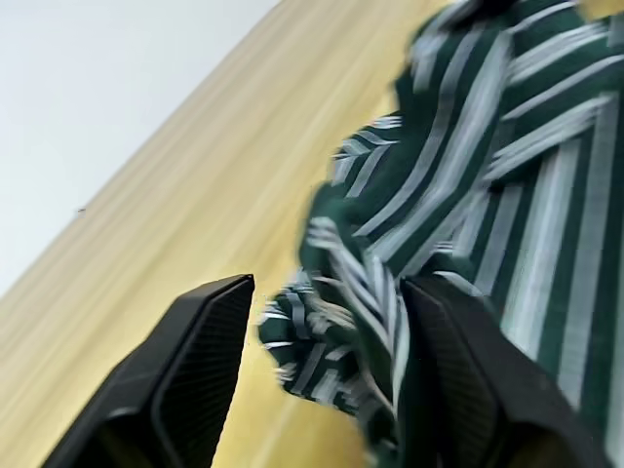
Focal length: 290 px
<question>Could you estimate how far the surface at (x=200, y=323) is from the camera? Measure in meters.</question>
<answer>Roughly 0.064 m.</answer>
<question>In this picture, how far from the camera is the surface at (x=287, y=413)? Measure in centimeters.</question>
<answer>Roughly 16.2 cm.</answer>
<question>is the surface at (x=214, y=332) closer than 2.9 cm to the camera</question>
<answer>No.</answer>
